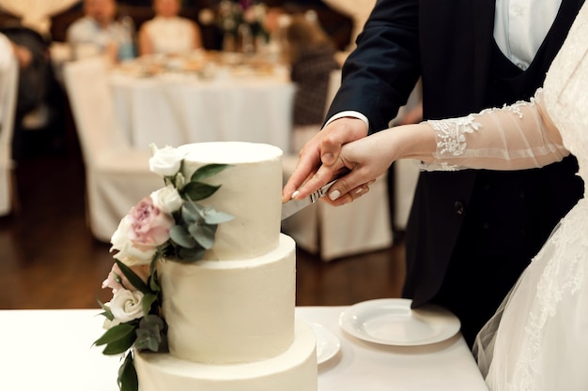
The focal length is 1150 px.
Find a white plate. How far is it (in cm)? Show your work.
Location: (398, 323)
Edge pixels: (339, 319), (460, 325)
Span in pixels = √((460 - 339)² + (325 - 319)²) = 121 px
Actual span ≈ 25.1 cm
Distance from the camera = focal length × actual span / span in pixels = 1150 × 25.1 / 121 = 238.6 cm
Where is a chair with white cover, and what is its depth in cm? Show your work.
Location: (344, 218)
Edge pixels: (331, 74), (353, 254)
Span in pixels = √((353 - 331)² + (254 - 74)²) = 181 px
Actual span ≈ 78.3 cm
Distance from the camera = focal length × actual span / span in pixels = 1150 × 78.3 / 181 = 497.5 cm
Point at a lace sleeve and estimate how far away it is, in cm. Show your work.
Location: (498, 140)
Edge pixels: (421, 164), (558, 132)
Span in pixels = √((558 - 421)² + (164 - 132)²) = 141 px
Actual span ≈ 26.3 cm
Distance from the camera = focal length × actual span / span in pixels = 1150 × 26.3 / 141 = 214.5 cm
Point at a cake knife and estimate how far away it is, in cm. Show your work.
Location: (303, 202)
Edge pixels: (282, 214), (335, 180)
Span in pixels = √((335 - 282)² + (214 - 180)²) = 63 px
Actual span ≈ 11.5 cm
Distance from the camera = focal length × actual span / span in pixels = 1150 × 11.5 / 63 = 209.9 cm
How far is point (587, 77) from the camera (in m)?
1.94
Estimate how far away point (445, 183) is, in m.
2.42
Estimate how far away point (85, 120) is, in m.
5.11
